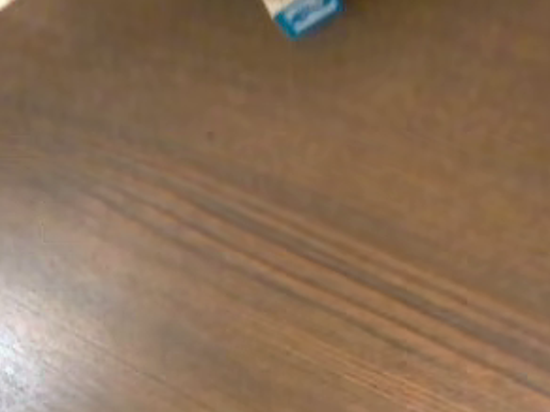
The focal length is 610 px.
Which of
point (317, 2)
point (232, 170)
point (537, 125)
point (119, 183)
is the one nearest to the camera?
point (537, 125)

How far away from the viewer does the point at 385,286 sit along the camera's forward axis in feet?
0.894

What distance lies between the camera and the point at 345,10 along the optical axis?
294 mm

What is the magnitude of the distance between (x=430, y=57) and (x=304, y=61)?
2.36 inches

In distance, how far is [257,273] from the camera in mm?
294

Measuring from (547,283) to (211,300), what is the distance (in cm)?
15.3

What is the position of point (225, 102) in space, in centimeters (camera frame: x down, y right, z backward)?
(-5.2, -2.5, -31.1)

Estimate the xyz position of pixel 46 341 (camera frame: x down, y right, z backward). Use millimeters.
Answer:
(74, -125, -333)

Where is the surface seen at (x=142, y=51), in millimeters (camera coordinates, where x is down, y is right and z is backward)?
(-83, -71, -332)

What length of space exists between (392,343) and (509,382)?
5.1 centimetres

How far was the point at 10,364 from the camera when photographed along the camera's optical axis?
0.340 meters

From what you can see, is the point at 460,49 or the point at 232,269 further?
the point at 232,269

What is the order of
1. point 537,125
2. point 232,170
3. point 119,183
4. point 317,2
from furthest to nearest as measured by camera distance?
point 119,183 > point 232,170 > point 317,2 > point 537,125

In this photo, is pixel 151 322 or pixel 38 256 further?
pixel 38 256

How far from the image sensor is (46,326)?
13.16 inches

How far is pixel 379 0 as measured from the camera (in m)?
0.289

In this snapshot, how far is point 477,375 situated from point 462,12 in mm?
160

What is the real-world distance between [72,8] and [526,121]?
9.94 inches

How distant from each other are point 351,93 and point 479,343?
12.6cm

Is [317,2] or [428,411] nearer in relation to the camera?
[428,411]

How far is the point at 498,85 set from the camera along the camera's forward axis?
0.266m

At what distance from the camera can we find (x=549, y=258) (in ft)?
0.821

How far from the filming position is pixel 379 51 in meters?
0.286
